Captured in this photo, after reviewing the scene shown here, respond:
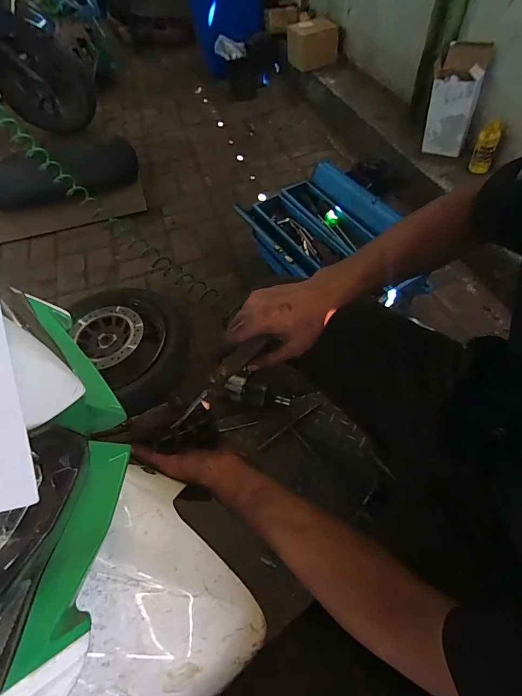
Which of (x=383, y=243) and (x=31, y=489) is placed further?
(x=383, y=243)

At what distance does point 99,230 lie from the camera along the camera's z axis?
1.398 metres

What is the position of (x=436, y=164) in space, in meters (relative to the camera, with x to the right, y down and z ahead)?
(0.590, -0.615, 1.184)

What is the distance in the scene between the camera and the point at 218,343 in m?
1.057

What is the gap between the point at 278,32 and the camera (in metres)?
1.852

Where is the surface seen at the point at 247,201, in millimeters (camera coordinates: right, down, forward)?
(-55, -606, 1465)

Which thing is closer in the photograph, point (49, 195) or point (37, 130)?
point (49, 195)

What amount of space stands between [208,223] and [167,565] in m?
1.278

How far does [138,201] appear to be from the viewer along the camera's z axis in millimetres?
1541

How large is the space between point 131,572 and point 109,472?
0.122m

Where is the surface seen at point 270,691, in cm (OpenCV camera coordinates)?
(1.1, 38.0, 39.0)

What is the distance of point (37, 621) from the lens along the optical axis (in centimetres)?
19.9

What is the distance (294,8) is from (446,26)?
1.049m

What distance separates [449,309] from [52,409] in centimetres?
104.3

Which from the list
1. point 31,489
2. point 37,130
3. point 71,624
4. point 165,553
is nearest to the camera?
point 31,489

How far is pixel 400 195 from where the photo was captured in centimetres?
127.4

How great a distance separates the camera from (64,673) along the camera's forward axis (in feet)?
0.651

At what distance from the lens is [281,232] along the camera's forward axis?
1.043 metres

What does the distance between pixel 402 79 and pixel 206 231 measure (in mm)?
1091

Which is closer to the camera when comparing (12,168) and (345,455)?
(345,455)

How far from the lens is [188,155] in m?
1.589

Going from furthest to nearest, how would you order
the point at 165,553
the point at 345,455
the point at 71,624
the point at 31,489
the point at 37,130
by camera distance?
the point at 37,130, the point at 345,455, the point at 165,553, the point at 71,624, the point at 31,489

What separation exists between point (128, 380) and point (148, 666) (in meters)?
0.696
